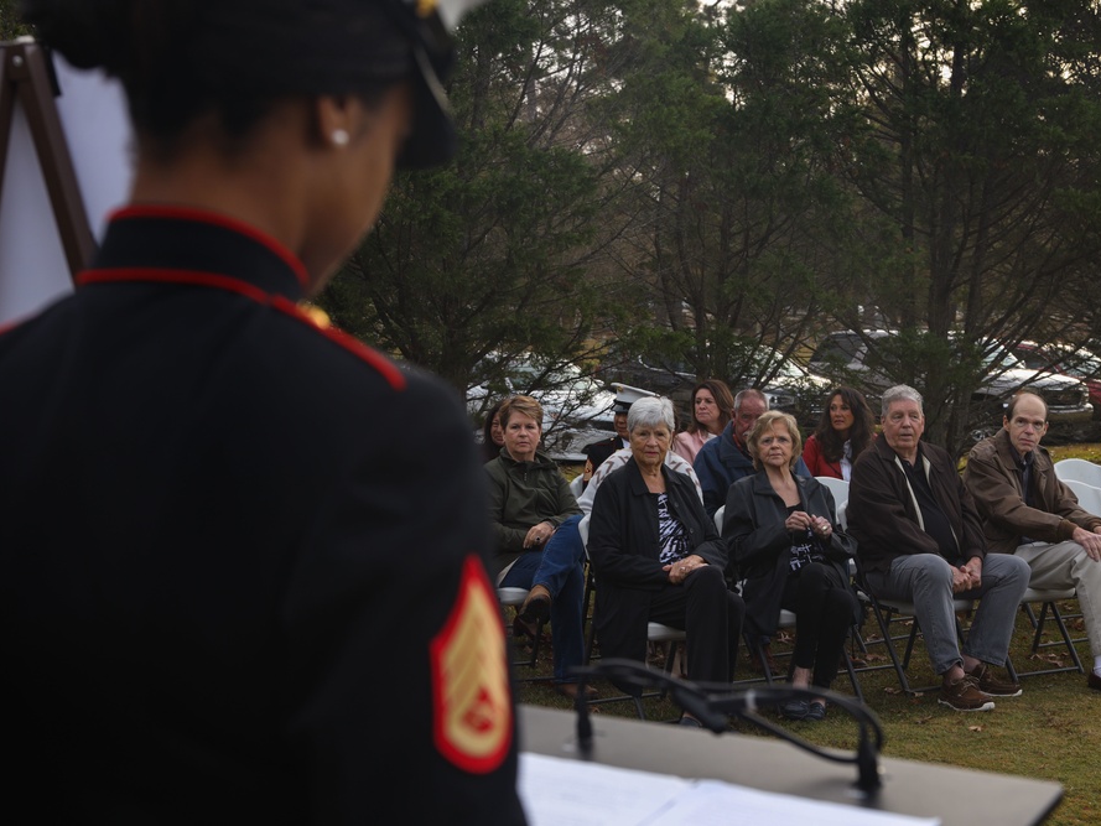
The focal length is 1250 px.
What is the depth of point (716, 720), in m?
1.336
